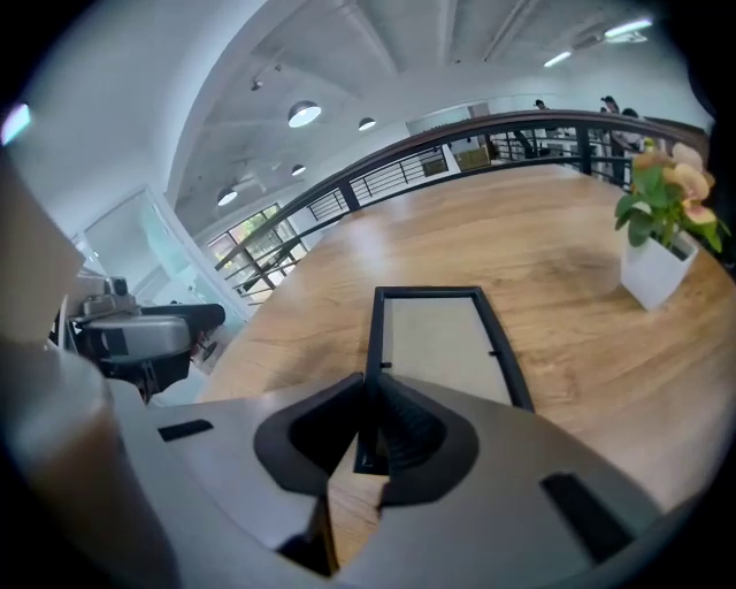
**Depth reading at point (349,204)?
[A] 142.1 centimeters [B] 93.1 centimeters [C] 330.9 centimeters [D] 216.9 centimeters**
B

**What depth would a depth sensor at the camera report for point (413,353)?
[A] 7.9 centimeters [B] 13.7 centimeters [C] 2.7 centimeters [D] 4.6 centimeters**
B

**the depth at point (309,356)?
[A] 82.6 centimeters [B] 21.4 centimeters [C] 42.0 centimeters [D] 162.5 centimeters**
B

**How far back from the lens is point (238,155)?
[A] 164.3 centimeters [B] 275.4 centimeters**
B

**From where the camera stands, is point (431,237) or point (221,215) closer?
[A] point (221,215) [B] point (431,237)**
B

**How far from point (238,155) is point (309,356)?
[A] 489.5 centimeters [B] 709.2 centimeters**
A

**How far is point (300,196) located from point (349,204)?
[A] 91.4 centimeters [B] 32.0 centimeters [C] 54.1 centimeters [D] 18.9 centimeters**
B

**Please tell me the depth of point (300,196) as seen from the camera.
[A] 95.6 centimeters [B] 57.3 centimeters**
A

